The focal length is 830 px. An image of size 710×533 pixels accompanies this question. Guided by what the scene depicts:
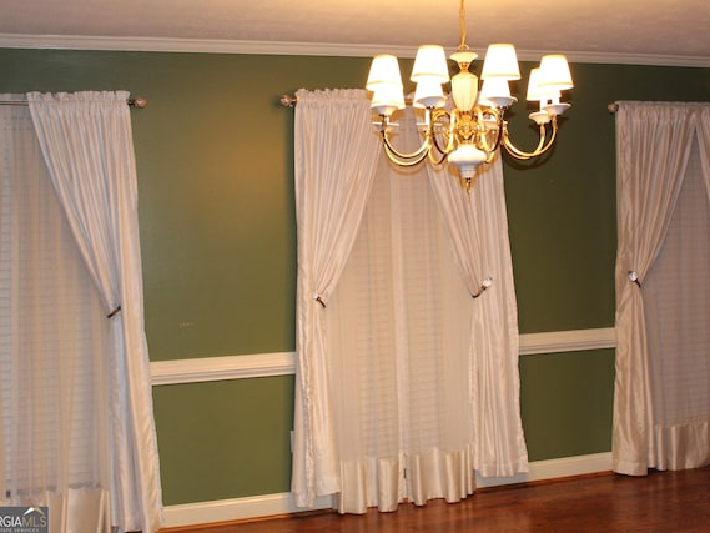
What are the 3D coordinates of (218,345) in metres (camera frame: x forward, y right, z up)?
(4.48, -0.73, -0.42)

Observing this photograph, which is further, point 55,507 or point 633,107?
point 633,107

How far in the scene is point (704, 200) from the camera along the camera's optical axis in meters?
5.23

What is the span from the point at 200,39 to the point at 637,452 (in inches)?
137

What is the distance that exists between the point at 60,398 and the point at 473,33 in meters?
2.82

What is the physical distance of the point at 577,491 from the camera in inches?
190

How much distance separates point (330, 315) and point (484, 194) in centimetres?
113

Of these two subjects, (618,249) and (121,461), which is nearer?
(121,461)

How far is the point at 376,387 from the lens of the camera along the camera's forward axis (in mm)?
4632

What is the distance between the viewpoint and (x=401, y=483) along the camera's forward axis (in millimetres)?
4653

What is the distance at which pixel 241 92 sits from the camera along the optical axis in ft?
14.7

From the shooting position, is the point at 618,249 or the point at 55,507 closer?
the point at 55,507

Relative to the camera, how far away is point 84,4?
3644mm

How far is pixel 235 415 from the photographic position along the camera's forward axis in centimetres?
451

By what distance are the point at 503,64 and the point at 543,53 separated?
221 cm

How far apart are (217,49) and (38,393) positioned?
2.00 metres

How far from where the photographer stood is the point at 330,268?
4468mm

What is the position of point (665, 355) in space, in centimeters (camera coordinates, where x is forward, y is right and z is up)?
(513, 193, -55)

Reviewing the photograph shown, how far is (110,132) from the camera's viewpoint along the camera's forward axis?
4212 millimetres

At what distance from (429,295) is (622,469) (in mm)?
1639

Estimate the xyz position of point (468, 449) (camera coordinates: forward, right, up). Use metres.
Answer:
(4.72, 0.65, -1.05)
